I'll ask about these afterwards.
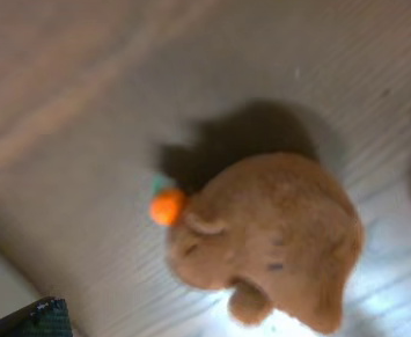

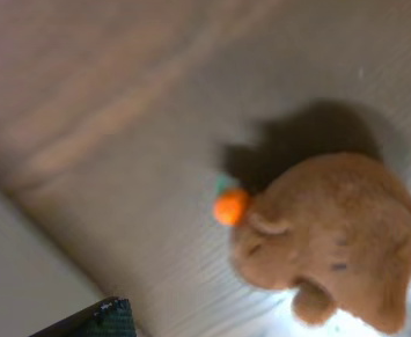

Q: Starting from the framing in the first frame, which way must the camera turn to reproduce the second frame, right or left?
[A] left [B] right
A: [A]
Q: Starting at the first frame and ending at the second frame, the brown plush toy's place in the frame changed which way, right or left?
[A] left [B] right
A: [B]
